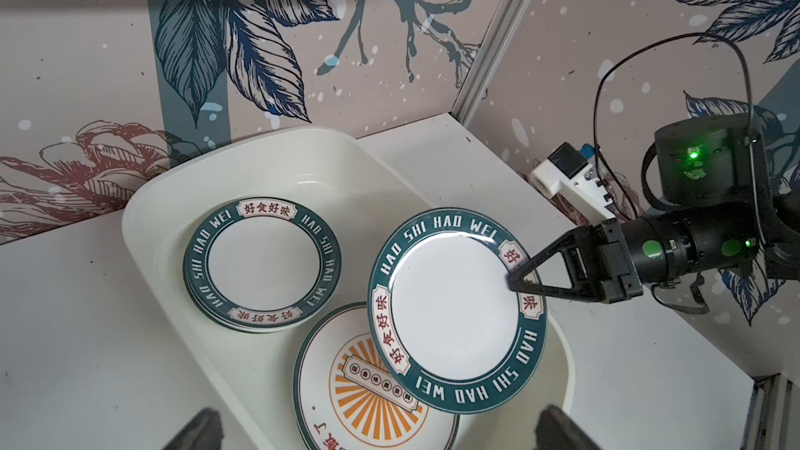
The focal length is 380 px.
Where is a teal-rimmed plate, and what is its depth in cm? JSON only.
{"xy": [261, 271], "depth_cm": 46.8}
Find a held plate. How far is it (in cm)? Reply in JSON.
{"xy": [457, 309], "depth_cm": 38.4}
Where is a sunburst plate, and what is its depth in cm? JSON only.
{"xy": [365, 420], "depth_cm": 39.3}
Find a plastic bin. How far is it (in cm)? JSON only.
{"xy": [342, 167], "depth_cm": 58.2}
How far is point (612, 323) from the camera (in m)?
0.601
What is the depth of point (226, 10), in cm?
44.9
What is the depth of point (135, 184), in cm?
50.5
